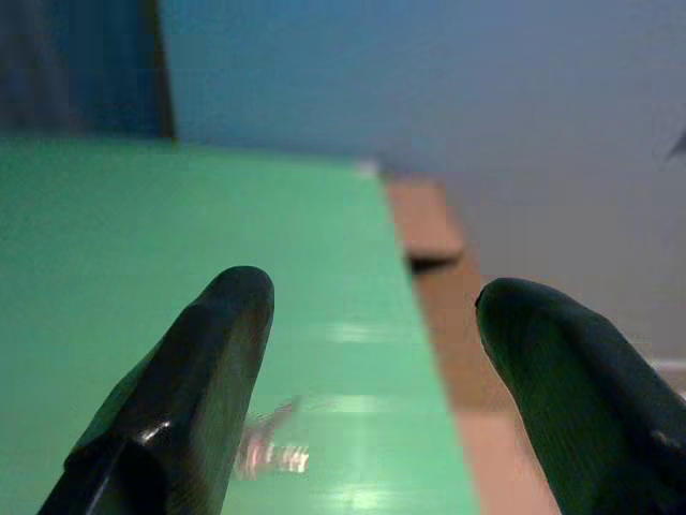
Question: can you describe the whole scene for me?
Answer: two dark gripper fingers reach in over a flat green surface with a small shiny thing on it. there's something brown and boxy along the right side, and a plain blue-grey wall behind. most of it is pretty blurry.

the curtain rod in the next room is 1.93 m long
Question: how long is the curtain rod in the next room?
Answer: 1.93 m

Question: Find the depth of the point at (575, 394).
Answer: 6.7 centimeters.

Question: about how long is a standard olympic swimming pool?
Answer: 50 metres

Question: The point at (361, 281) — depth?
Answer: It's roughly 37.6 centimeters from the lens.

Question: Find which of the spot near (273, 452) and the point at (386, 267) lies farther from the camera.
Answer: That would be the point at (386, 267).

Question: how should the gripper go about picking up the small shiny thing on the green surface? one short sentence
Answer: come down slowly and close the fingers gently, since it's blurry and hard to tell how sturdy it is.

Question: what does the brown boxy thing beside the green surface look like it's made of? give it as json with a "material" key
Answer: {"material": "cardboard"}

